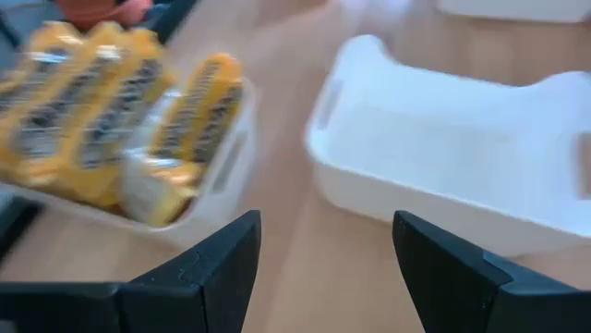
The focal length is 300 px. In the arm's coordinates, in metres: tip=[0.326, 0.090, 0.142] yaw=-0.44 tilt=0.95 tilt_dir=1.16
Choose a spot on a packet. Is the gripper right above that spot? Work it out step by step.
Packet: at (161, 190)
Going straight down, the gripper lands at: (319, 301)
Gap right in the image ~ -0.093 m
Gap up in the image ~ 0.042 m
Image right, in the arm's axes = (cos(yaw), sin(yaw)) = (cos(-0.44), sin(-0.44)) = (0.905, -0.426)
Image up, in the arm's axes = (-sin(yaw), cos(yaw)) = (0.426, 0.905)
Move = gap right * image right + gap up * image up = -0.093 * (0.905, -0.426) + 0.042 * (0.426, 0.905) = (-0.066, 0.078) m
Target = tip + move = (0.326, 0.090) + (-0.066, 0.078) = (0.260, 0.168) m
Distance to move = sqrt((-0.066)**2 + 0.078**2) = 0.102 m
Lined up (within 0.02 m)? 0.102 >= 0.02, so no
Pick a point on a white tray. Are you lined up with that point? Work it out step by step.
White tray: at (448, 147)
Going straight down, the gripper lands at: (319, 301)
Gap right in the image ~ 0.131 m
Gap up in the image ~ 0.136 m
Image right, in the arm's axes = (cos(yaw), sin(yaw)) = (cos(-0.44), sin(-0.44)) = (0.905, -0.426)
Image up, in the arm's axes = (-sin(yaw), cos(yaw)) = (0.426, 0.905)
Move = gap right * image right + gap up * image up = 0.131 * (0.905, -0.426) + 0.136 * (0.426, 0.905) = (0.176, 0.067) m
Target = tip + move = (0.326, 0.090) + (0.176, 0.067) = (0.502, 0.157) m
Distance to move = sqrt(0.176**2 + 0.067**2) = 0.188 m
Lined up (within 0.02 m)? 0.188 >= 0.02, so no
